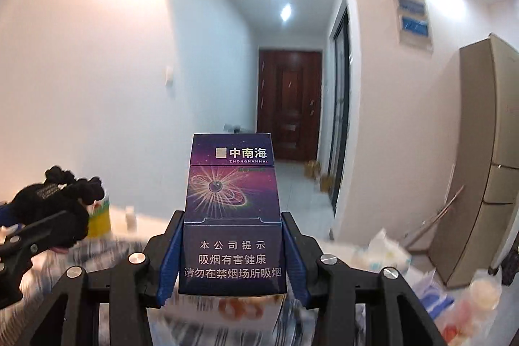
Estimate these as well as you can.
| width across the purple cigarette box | 0.047 m |
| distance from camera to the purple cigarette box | 0.103 m |
